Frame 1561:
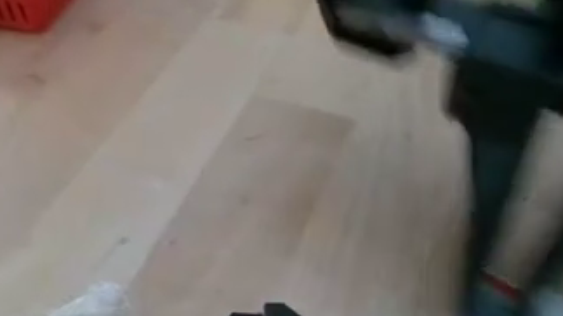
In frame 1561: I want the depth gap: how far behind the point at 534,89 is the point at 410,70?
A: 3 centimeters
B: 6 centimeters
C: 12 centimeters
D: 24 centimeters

C: 12 centimeters

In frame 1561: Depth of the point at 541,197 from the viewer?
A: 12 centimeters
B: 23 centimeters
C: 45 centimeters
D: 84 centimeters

B: 23 centimeters

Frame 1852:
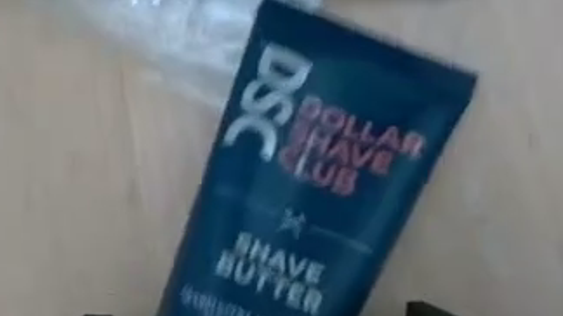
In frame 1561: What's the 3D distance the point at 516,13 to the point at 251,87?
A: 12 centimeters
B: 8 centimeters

A: 12 centimeters

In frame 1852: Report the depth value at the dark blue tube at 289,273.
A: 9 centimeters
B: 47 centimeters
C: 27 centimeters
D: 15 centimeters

A: 9 centimeters

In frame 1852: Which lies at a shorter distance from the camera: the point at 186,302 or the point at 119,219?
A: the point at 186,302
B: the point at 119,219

A: the point at 186,302

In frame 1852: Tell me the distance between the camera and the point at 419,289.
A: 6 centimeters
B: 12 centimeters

B: 12 centimeters

